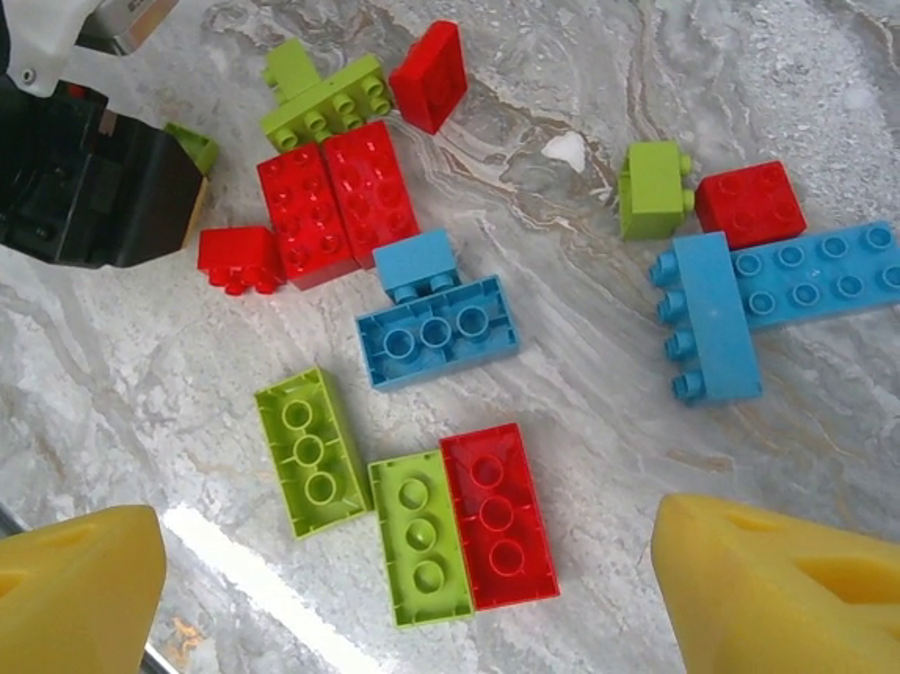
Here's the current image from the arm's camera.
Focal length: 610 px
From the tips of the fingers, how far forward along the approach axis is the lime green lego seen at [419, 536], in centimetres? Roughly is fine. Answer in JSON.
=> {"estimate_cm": 11}
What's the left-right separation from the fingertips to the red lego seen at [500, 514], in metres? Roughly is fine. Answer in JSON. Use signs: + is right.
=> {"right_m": 0.04}
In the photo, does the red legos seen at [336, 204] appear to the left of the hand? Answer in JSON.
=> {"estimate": true}
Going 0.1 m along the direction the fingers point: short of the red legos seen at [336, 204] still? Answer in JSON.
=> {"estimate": true}
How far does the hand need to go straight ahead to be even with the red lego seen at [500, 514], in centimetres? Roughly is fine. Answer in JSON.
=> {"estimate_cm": 11}
